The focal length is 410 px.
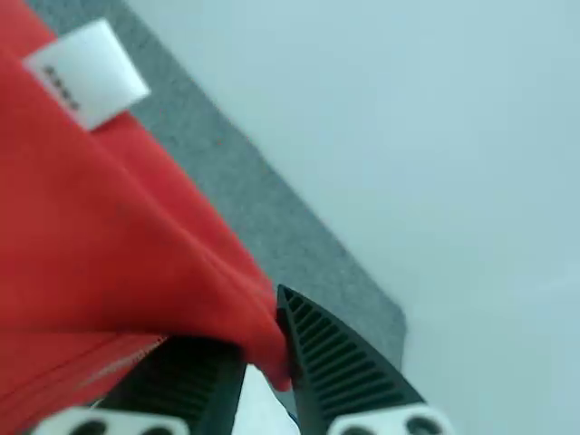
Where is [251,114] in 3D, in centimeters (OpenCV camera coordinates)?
(-6.3, -13.6, 53.6)

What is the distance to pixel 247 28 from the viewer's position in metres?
0.478

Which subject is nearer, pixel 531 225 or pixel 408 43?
pixel 408 43

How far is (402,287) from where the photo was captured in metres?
0.724

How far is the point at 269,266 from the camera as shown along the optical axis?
1.665ft

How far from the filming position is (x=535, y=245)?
1.964ft

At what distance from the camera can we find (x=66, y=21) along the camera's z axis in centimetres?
38.6

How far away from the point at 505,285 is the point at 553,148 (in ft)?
0.856

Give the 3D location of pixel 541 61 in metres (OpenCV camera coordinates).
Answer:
(0.257, -0.167, 0.434)

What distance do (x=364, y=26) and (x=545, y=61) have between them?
0.194 meters

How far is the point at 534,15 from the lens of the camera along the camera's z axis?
1.341 ft

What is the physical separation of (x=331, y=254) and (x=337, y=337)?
0.526 m

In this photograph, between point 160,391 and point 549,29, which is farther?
point 549,29

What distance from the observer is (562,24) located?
1.334 feet

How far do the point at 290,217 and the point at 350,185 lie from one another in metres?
0.102

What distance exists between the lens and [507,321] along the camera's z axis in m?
0.636

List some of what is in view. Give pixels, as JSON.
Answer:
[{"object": "label", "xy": [86, 73]}]

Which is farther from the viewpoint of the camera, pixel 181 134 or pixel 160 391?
pixel 181 134
